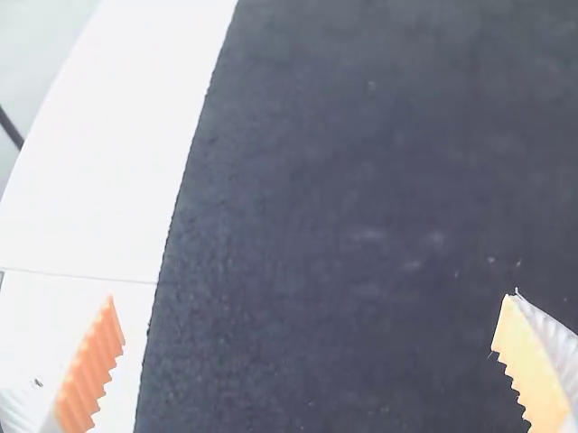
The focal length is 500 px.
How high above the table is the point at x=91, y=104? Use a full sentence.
The point at x=91, y=104 is 0.0 cm above the table.
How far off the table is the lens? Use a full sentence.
The camera is 39.0 cm above the table.
